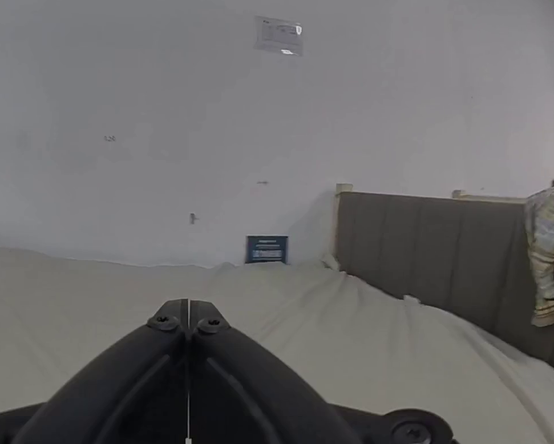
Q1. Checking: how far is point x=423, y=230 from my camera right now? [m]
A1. 0.867 meters

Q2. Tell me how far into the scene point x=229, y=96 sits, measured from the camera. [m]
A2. 1.213 meters

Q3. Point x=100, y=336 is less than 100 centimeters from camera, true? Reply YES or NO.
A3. YES

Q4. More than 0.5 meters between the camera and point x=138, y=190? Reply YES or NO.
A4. YES

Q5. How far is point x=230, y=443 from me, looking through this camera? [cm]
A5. 7.7 centimeters

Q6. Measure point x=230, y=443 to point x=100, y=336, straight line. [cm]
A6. 59.2 centimeters

